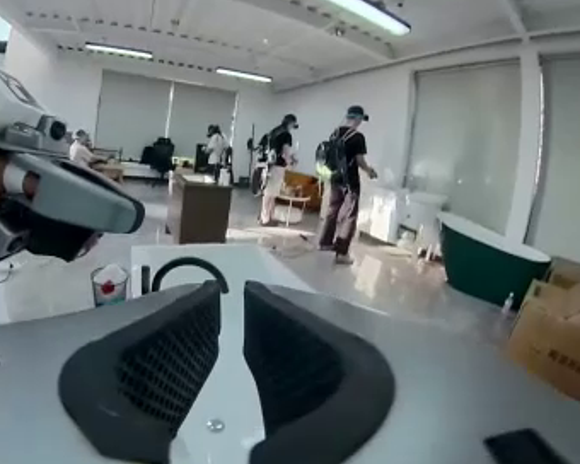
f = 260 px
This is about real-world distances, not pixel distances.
Query: Distance, point (391, 231) to point (297, 2)?
Result: 3.14 m
Query: Looking at this photo, what's the depth of point (297, 2)?
Result: 2.26 m
Query: Does the camera see point (241, 120) from a shorter distance than point (365, 81)?
Result: no
